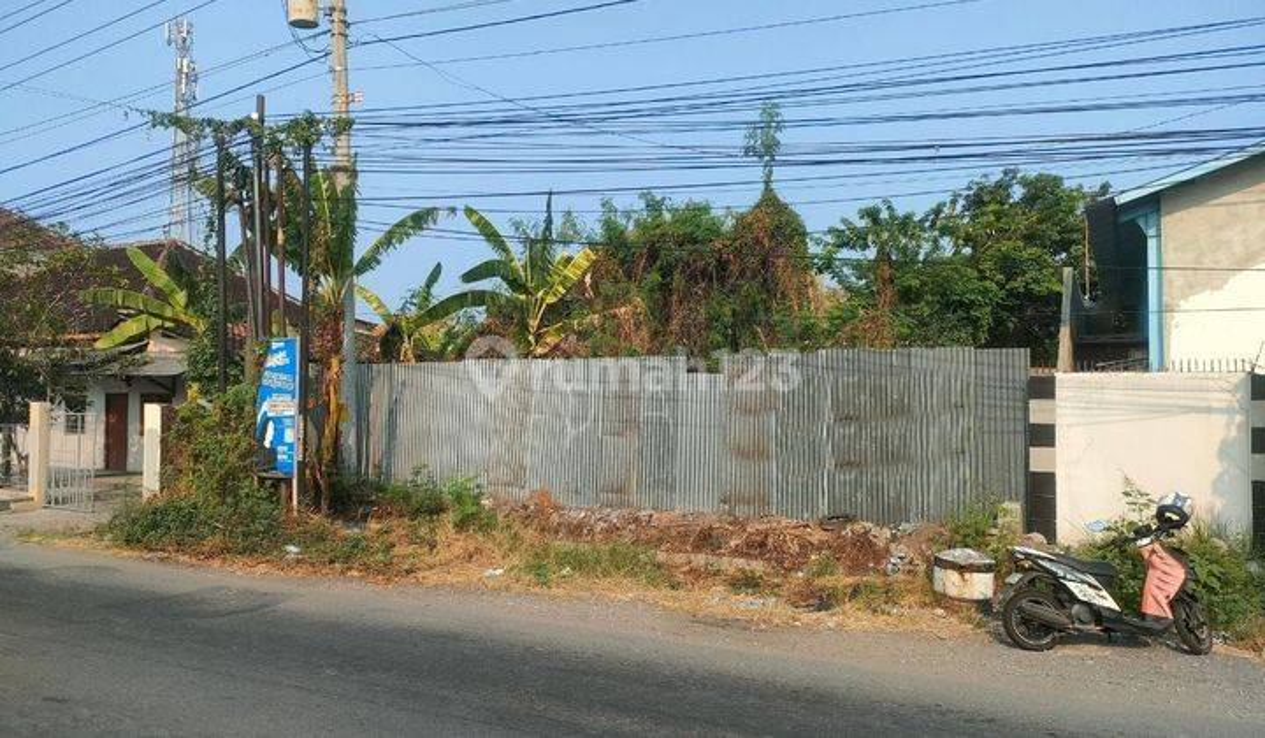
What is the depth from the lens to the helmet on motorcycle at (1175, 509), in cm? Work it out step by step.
Edge pixels: (1173, 492), (1173, 531)
Real span across the line of sight ≈ 30.1 cm
Span in pixels = 531 - 492 = 39 px
Focal length ≈ 960 px
Distance = focal length * real span / span in pixels = 960 * 30.1 / 39 = 740.9 cm
